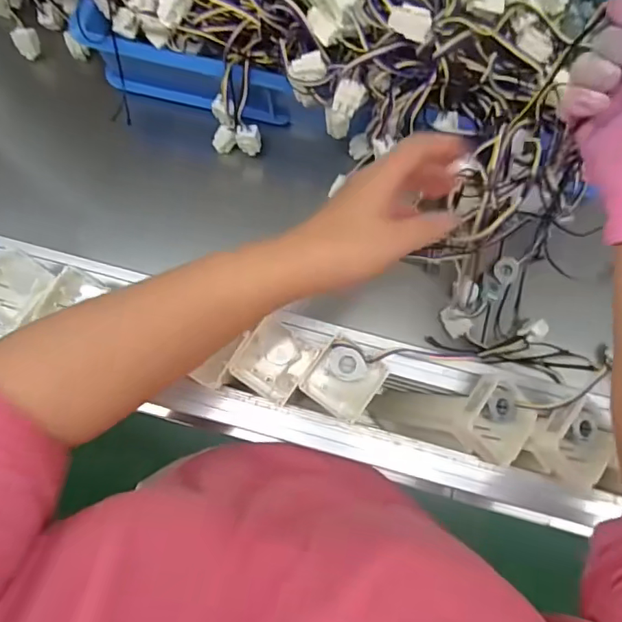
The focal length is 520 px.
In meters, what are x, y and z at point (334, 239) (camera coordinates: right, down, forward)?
(0.013, -0.039, 0.286)

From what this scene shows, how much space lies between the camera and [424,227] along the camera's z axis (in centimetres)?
30.6

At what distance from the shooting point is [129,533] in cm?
24.6

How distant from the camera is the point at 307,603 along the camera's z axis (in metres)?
0.24

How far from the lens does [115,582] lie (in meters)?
0.22

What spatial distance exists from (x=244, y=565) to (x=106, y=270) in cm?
28.0

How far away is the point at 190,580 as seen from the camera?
23.1 cm

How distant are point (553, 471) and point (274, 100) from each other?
1.547 feet

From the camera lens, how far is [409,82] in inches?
18.62

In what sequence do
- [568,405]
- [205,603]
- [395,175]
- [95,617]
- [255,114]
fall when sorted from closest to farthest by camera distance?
[95,617] → [205,603] → [395,175] → [568,405] → [255,114]

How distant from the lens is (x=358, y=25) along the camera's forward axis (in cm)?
44.7

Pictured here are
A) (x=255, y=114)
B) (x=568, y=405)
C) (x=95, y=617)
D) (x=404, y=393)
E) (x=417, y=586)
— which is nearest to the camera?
(x=95, y=617)

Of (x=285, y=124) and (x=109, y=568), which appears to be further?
(x=285, y=124)

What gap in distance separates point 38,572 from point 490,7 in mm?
488

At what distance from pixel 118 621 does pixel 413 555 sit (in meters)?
0.16

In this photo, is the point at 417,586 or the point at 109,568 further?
the point at 417,586

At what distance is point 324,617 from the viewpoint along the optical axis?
0.778 ft

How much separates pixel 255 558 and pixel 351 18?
1.371ft

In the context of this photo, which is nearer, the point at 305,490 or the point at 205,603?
the point at 205,603

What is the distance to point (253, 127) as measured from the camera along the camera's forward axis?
0.57 metres

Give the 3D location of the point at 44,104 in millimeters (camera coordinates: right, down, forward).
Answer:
(-474, -367, 928)

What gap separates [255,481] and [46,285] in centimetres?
22.6

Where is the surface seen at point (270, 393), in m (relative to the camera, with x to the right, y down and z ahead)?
(-0.031, 0.064, 0.407)
